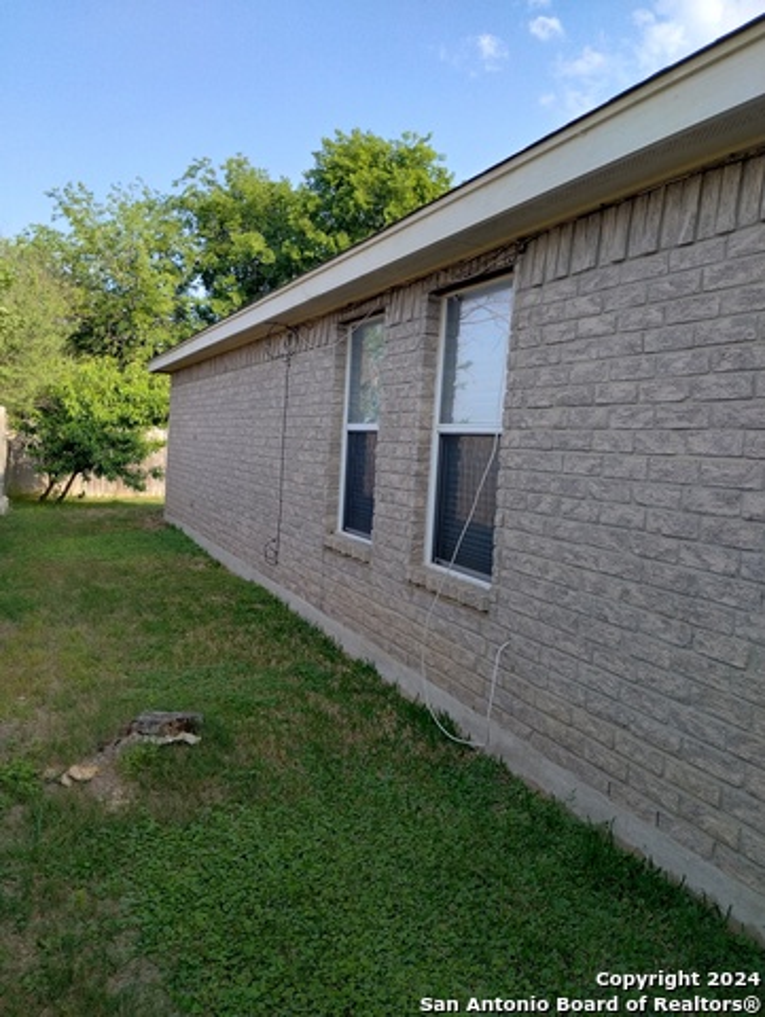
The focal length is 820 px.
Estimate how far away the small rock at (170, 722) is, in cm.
400.4
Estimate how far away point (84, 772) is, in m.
3.385
